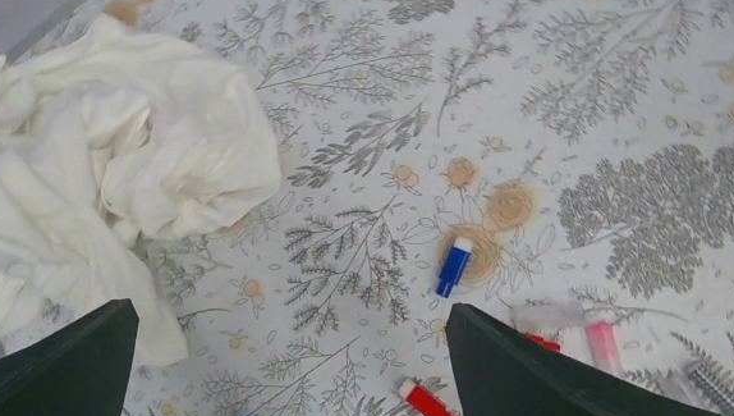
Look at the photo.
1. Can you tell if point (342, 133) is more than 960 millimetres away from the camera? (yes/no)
No.
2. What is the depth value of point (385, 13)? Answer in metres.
0.414 metres.
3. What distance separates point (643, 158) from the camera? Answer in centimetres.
36.3 centimetres.
